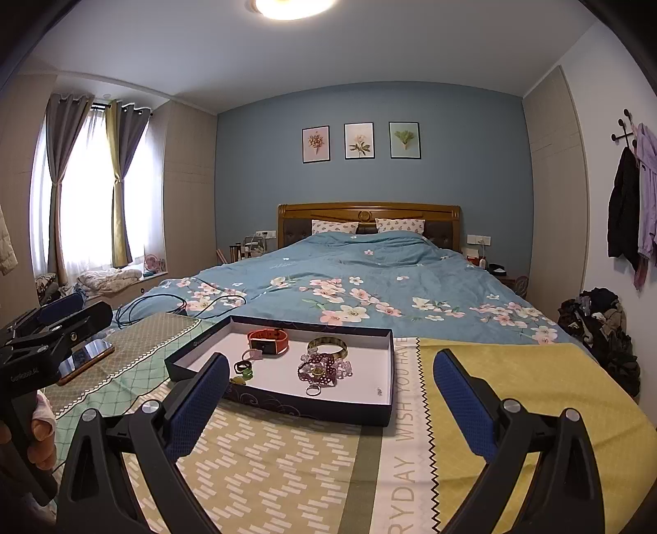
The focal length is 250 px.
### Measure how far the spot at <328, 119> and the spot at <337, 319> are from each other. In cm, please.
240 centimetres

### Where along the depth axis is the spot at <378, 291>, counting from the camera, in cm?
99 centimetres

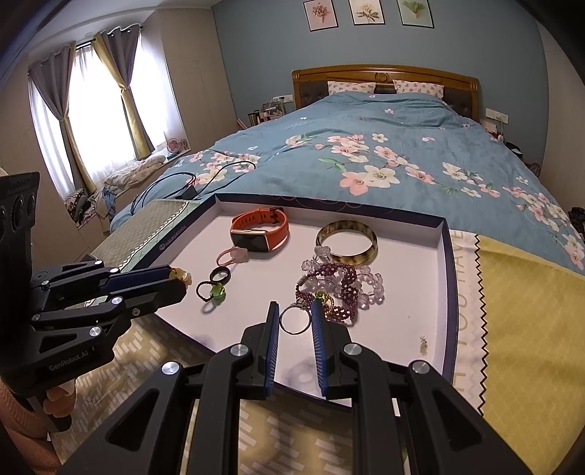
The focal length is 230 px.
### Measure how far the spot at <344, 138> and the spot at <275, 167> are from each other. In cm, please.
29 centimetres

### Where along the depth axis is the spot at <275, 167>, counting from the camera, in cm?
54 centimetres

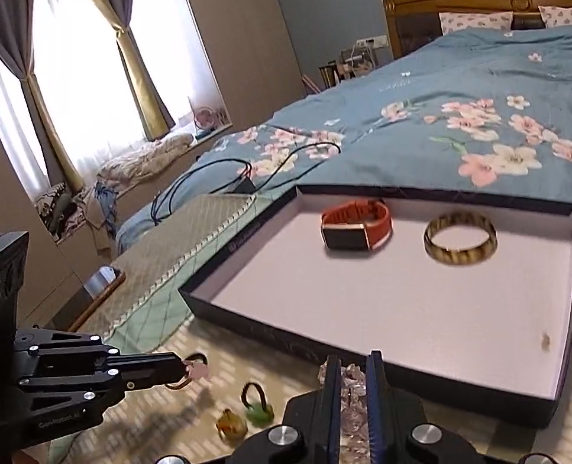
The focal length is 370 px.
### Measure how far the spot at <430, 156> and the spot at <248, 415> are from each other. In cm, please.
49 centimetres

### Where along the depth axis is the spot at <183, 139>, counting from the camera, in cm?
239 centimetres

